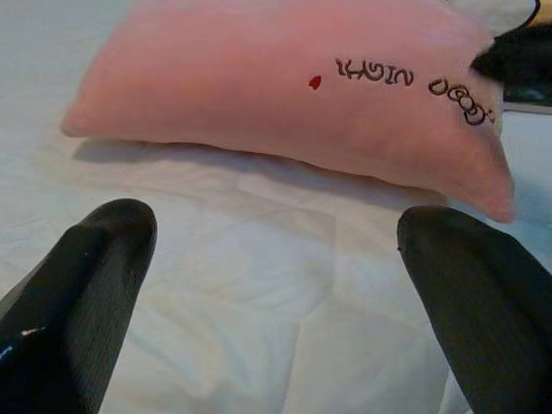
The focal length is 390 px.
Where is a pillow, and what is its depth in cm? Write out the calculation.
Pixel: (291, 86)
Endpoints: (111, 36), (500, 114)
Size in pixels = sqrt((500 - 111)**2 + (114 - 36)**2) = 397 px
Physical size ~ 32.1 cm
Depth = focal length * physical size / size in pixels = 390 * 32.1 / 397 = 31.5 cm
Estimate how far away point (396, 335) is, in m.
0.259
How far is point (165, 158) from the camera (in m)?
0.370
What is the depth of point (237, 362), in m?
0.236
